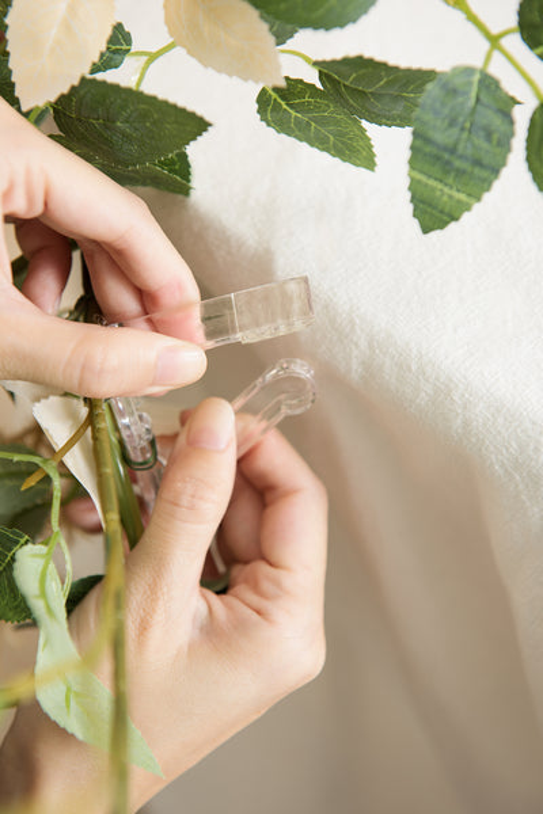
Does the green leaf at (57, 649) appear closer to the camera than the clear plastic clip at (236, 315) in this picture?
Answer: Yes
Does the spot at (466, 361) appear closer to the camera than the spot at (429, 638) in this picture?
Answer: Yes
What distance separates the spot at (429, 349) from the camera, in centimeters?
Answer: About 41.0 cm.
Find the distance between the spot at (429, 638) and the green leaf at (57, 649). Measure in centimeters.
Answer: 23.6 cm or so.
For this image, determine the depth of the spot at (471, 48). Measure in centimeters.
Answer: About 46.0 cm from the camera.
